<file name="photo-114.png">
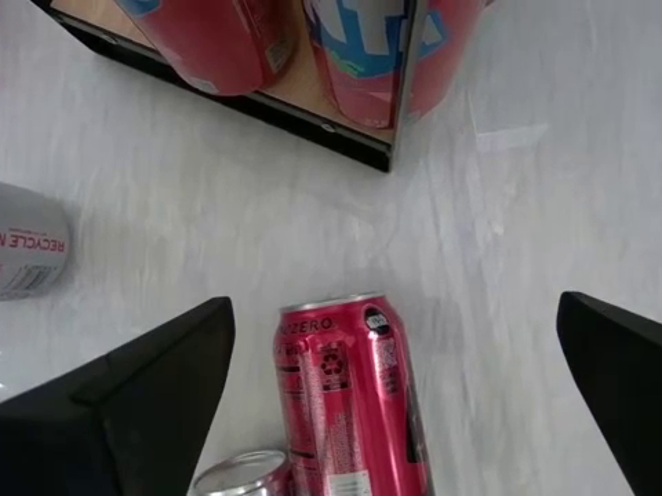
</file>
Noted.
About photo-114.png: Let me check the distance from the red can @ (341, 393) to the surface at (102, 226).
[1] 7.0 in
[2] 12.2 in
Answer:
[1]
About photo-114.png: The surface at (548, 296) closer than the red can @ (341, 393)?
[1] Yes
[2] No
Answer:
[2]
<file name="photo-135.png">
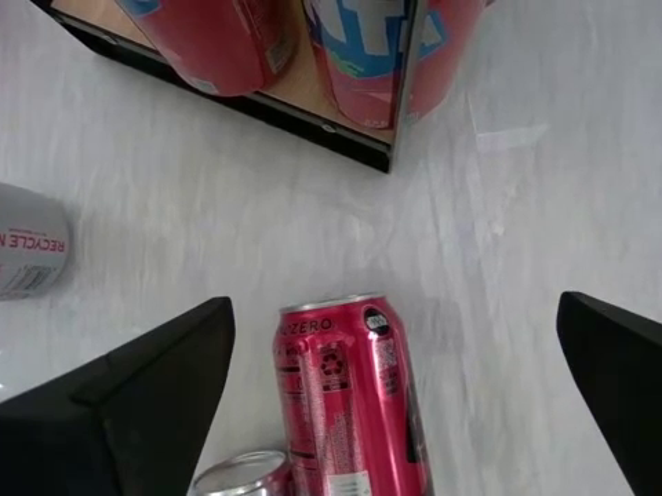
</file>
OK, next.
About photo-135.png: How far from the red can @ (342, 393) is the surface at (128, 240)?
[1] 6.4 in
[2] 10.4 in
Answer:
[1]
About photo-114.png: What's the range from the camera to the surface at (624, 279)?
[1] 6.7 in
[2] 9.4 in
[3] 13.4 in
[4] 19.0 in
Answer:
[2]
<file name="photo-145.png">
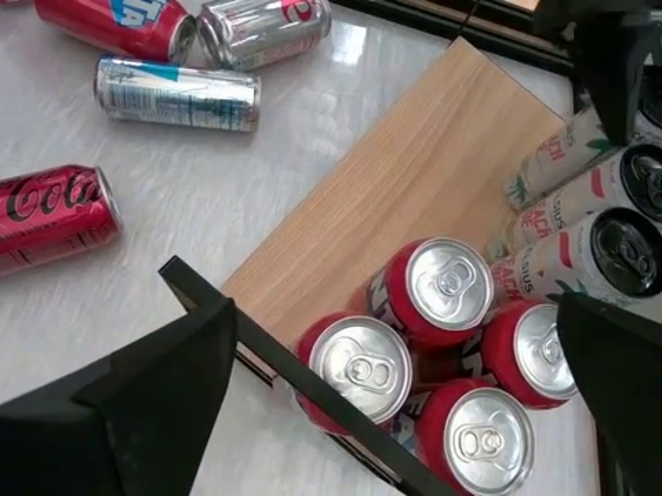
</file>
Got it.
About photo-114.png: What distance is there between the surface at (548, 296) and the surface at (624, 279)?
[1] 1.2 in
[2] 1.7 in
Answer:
[2]
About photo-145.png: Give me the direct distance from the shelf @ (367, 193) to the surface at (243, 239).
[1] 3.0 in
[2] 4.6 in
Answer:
[2]
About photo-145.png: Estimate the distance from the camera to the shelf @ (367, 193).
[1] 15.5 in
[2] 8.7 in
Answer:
[1]
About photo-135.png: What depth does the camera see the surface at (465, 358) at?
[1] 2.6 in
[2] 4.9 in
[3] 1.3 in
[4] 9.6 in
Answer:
[4]
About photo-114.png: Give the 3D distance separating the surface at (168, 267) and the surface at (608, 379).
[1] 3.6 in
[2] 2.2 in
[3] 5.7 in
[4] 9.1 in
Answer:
[4]
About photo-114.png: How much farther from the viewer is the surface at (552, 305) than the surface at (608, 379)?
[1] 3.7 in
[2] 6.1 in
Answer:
[2]
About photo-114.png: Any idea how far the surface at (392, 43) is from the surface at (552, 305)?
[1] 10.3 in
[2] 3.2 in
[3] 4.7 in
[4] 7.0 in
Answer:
[4]
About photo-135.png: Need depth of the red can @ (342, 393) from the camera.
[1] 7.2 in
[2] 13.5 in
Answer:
[1]
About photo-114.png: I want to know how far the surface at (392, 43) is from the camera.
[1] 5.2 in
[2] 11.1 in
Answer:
[1]
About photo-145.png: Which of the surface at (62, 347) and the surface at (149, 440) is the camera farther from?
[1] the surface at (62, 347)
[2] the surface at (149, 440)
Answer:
[1]
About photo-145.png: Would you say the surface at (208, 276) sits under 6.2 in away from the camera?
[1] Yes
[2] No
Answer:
[2]
